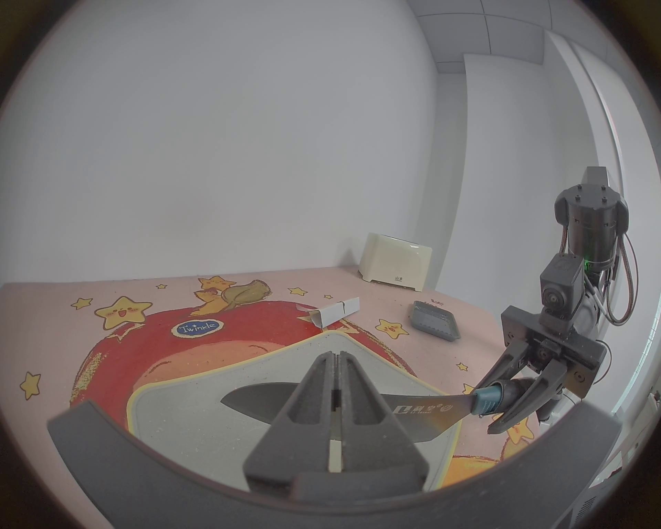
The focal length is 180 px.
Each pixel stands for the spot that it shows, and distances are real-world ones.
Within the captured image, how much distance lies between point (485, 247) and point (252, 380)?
1501 millimetres

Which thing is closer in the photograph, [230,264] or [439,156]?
[230,264]

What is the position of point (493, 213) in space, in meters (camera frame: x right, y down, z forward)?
(1.156, -0.365, 0.987)

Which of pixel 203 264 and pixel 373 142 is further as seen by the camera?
pixel 373 142

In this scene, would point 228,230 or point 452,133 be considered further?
point 452,133

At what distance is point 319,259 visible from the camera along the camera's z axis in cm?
61.8

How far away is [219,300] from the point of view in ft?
0.865

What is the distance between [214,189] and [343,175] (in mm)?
422

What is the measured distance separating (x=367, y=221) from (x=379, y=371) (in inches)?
27.16

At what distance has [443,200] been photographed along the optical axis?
1247 mm

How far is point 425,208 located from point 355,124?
3.580 ft

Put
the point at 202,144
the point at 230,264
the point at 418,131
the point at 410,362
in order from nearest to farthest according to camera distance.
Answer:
the point at 410,362 → the point at 202,144 → the point at 230,264 → the point at 418,131

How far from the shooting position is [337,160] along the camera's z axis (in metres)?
0.540

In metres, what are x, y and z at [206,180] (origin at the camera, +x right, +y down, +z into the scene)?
(-0.240, -0.160, 0.283)

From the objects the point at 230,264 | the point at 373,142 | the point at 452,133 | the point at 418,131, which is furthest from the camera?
the point at 452,133

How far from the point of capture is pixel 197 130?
0.234 m

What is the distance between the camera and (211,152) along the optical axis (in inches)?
10.66

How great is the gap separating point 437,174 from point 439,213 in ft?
1.180

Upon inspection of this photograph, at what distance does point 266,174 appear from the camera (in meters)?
0.379

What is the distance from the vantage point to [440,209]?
1.271 metres

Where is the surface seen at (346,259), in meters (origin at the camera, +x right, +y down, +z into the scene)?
(0.062, -0.019, 0.743)

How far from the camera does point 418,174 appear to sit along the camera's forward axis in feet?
3.930

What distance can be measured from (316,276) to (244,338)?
333mm
